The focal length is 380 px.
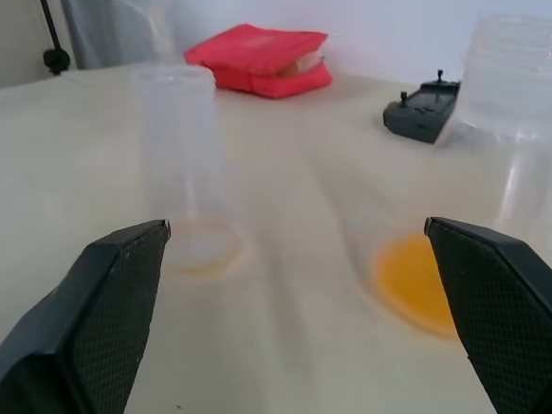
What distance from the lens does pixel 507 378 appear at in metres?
0.067

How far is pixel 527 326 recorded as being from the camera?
2.47 inches

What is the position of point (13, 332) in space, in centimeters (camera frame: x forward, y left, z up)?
(5.9, 4.1, -2.0)

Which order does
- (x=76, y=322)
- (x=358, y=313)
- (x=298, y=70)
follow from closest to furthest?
(x=76, y=322) → (x=358, y=313) → (x=298, y=70)

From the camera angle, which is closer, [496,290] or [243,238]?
[496,290]

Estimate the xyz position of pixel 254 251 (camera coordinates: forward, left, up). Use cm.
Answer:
(29.4, 1.7, -3.5)

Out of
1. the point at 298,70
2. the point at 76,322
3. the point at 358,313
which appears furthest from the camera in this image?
the point at 298,70

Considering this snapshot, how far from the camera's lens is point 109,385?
0.065 meters

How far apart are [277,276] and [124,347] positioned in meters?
0.204

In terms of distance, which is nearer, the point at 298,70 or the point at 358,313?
the point at 358,313

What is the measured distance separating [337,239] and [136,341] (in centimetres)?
24.4

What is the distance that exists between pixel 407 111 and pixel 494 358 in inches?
18.25

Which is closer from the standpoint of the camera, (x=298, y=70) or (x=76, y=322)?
(x=76, y=322)

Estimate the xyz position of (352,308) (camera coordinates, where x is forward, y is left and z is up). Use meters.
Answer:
(0.242, -0.050, -0.066)

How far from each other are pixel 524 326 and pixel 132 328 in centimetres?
7.2

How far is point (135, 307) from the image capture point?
0.248ft

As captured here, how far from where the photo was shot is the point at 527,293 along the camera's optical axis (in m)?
0.063

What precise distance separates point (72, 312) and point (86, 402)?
0.015 m

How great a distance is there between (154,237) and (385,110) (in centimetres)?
48.0

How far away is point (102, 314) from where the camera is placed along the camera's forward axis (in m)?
0.063

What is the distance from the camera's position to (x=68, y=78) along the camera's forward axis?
2.682 feet

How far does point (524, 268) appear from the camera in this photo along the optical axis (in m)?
0.067

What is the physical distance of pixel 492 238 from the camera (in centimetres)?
7.7
